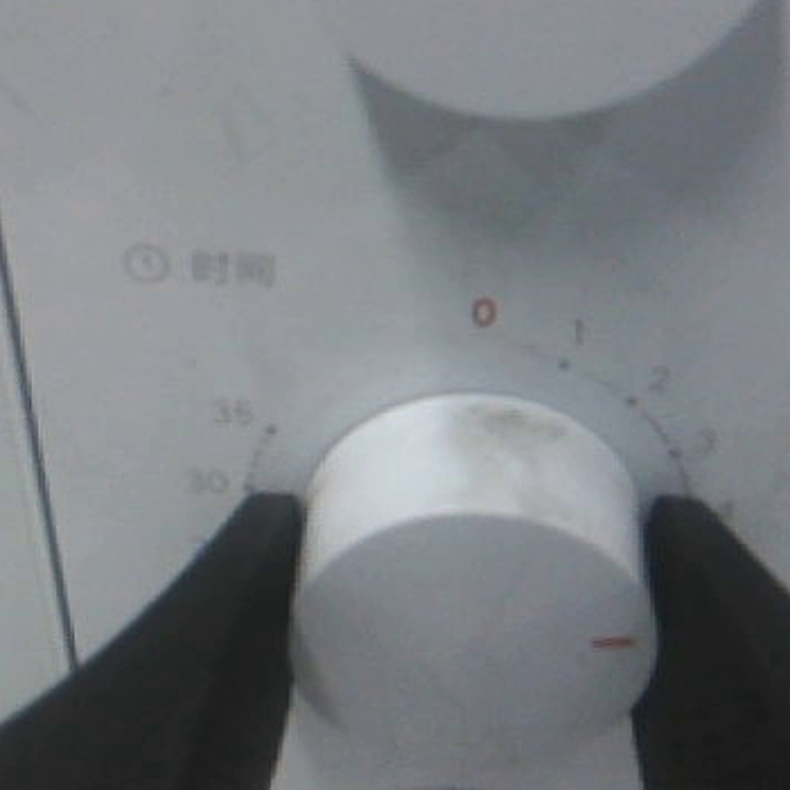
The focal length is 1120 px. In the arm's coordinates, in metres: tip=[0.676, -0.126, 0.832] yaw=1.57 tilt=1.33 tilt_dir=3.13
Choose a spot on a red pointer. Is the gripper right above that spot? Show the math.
Red pointer: pixel (608, 642)
Where the gripper would land: (468, 574)
Gap right in the image: about 0.013 m
Gap up in the image: about -0.013 m
Image right, in the arm's axes = (cos(yaw), sin(yaw)) = (cos(1.57), sin(1.57)) = (0.001, 1.000)
Image up, in the arm's axes = (-sin(yaw), cos(yaw)) = (-1.000, 0.001)
Move = gap right * image right + gap up * image up = 0.013 * (0.001, 1.000) + (-0.013) * (-1.000, 0.001) = (0.013, 0.013) m
Goal = tip + move = (0.676, -0.126) + (0.013, 0.013) = (0.689, -0.113) m
Length of the move = sqrt(0.013^2 + 0.013^2) = 0.018 m
Lined up (within 0.02 m)? 0.018 < 0.02, so yes
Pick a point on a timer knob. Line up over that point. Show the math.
Timer knob: pixel (463, 610)
Where the gripper would land: (468, 574)
Gap right in the image: about -0.001 m
Gap up in the image: about -0.012 m
Image right, in the arm's axes = (cos(yaw), sin(yaw)) = (cos(1.57), sin(1.57)) = (0.001, 1.000)
Image up, in the arm's axes = (-sin(yaw), cos(yaw)) = (-1.000, 0.001)
Move = gap right * image right + gap up * image up = -0.001 * (0.001, 1.000) + (-0.012) * (-1.000, 0.001) = (0.012, -0.001) m
Goal = tip + move = (0.676, -0.126) + (0.012, -0.001) = (0.688, -0.127) m
Length of the move = sqrt(0.012^2 + (-0.001)^2) = 0.012 m
Lined up already (within 0.02 m)? 0.012 < 0.02, so yes
